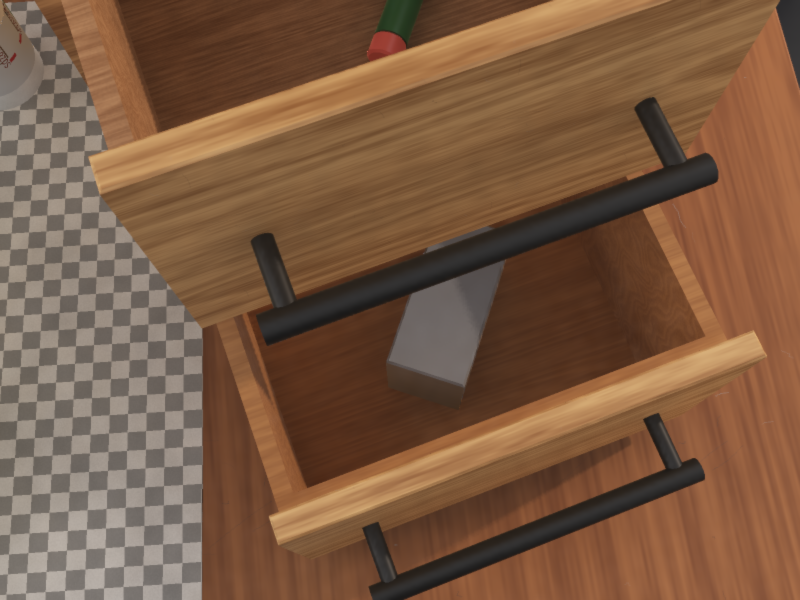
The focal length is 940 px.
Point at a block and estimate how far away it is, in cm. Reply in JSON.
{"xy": [443, 333], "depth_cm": 45.9}
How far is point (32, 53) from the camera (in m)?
0.573
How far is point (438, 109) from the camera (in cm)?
27.4
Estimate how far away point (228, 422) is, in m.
0.523
